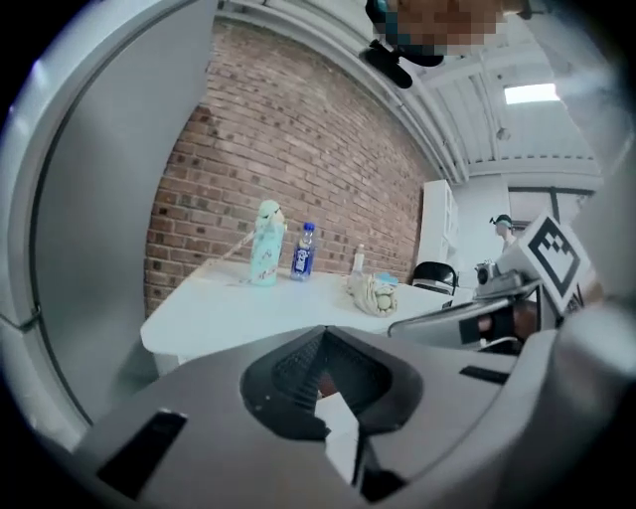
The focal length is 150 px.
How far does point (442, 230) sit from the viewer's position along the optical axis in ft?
4.121

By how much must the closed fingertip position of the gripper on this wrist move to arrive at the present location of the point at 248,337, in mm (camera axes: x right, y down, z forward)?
(-93, 47, 50)

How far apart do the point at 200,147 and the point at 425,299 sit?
1.200 meters

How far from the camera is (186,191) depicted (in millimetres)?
492

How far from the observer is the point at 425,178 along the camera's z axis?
5.326ft

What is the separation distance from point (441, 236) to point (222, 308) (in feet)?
5.803

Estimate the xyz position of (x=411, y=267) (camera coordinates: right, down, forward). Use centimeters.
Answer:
(106.1, 14.9, 154.9)

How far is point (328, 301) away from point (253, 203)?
22.64 inches

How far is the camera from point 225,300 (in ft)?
0.773

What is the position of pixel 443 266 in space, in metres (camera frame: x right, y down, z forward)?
(1.176, 0.114, 1.174)

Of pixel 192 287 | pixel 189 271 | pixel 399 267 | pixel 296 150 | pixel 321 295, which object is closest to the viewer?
pixel 192 287

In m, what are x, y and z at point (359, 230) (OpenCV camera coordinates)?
(0.286, -0.176, 1.034)

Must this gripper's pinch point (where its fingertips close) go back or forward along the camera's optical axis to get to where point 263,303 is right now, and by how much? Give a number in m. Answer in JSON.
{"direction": "forward", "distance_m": 0.158}

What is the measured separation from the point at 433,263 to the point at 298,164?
1.456m

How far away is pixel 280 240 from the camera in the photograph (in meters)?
0.384

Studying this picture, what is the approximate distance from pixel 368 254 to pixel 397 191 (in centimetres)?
71.9

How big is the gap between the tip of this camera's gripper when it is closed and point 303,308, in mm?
190

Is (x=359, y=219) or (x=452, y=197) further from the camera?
(x=452, y=197)

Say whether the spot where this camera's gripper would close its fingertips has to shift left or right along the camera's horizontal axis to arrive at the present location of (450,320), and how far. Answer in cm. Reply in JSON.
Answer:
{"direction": "right", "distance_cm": 8.9}

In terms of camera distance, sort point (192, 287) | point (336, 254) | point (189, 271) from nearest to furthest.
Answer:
point (192, 287) → point (189, 271) → point (336, 254)

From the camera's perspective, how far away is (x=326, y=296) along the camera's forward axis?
1.310 feet

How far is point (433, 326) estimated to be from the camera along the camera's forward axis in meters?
0.089

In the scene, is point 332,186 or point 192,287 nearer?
point 192,287

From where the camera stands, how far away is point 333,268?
94.9cm

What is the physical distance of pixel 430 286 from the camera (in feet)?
4.069

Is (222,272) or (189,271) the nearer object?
(222,272)

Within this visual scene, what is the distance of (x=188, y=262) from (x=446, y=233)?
6.920 ft
